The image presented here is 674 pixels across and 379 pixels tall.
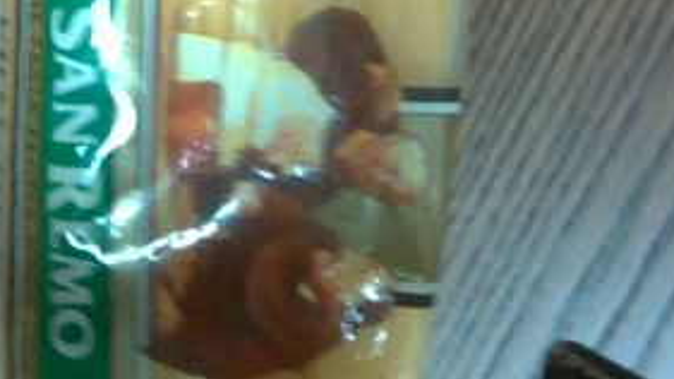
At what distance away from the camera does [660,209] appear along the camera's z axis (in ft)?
0.546

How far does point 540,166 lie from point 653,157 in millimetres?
21

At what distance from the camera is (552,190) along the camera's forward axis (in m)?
0.164

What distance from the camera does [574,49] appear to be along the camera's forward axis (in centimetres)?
15.9

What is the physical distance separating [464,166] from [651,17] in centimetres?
4.4

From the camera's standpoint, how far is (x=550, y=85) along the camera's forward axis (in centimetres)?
16.0

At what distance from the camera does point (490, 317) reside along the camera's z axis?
0.168 metres

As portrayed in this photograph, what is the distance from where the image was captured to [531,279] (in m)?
0.167

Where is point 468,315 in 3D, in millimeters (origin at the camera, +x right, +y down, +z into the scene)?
(25, 24, 167)

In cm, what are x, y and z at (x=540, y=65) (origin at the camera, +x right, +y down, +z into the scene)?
(3.8, -2.4, 15.9)

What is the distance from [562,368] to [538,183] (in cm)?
6.9

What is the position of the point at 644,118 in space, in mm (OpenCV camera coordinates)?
(57, -14, 163)

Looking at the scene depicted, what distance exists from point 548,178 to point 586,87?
0.74 inches

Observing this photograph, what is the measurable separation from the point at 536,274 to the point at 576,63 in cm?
4.2

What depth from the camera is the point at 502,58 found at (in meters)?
0.158

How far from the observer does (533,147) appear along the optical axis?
0.162 metres

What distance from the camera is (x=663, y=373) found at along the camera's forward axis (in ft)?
0.565
